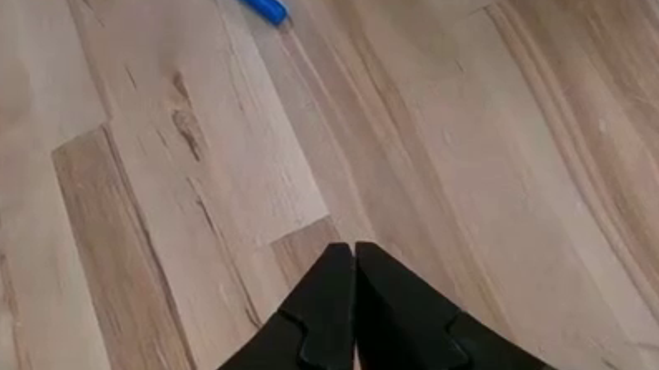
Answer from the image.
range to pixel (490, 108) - 24.0 cm.
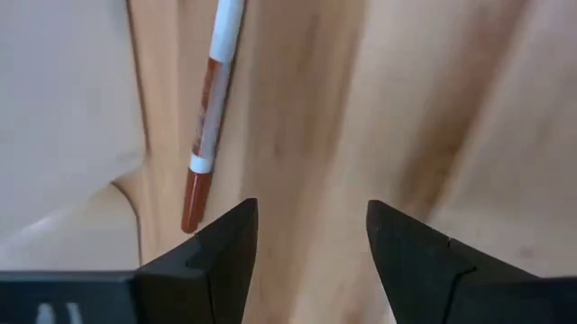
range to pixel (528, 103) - 8.7 cm.
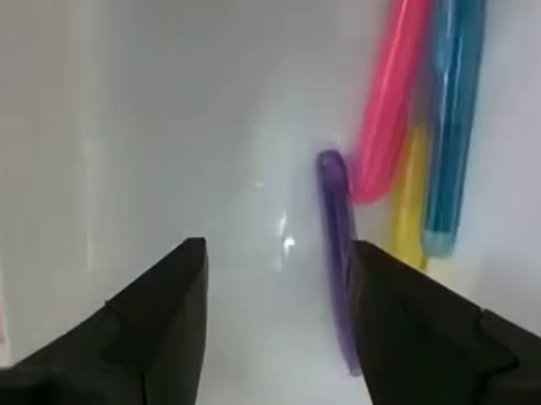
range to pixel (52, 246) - 19.6 cm.
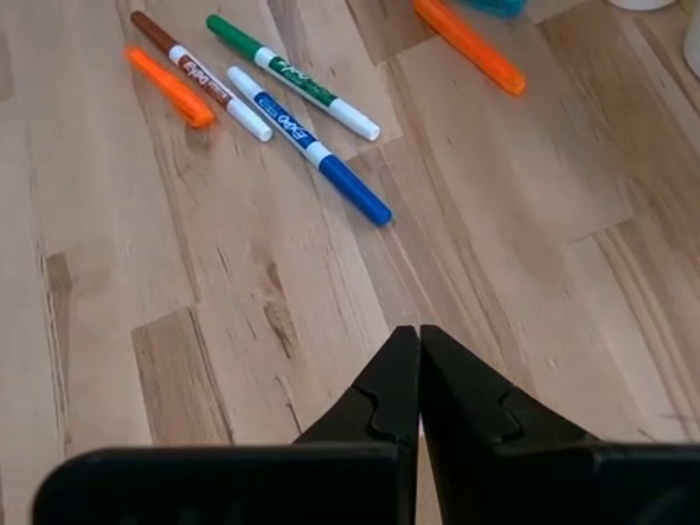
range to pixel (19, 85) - 32.8 cm.
